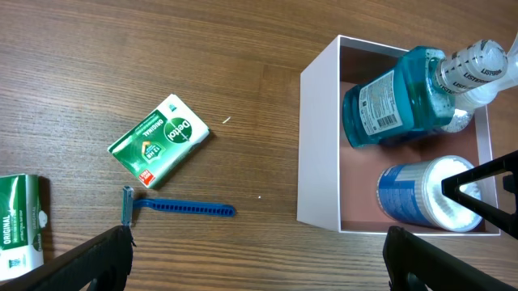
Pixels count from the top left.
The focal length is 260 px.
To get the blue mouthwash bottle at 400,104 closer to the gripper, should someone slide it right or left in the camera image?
Left
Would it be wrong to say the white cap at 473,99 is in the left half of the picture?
Yes
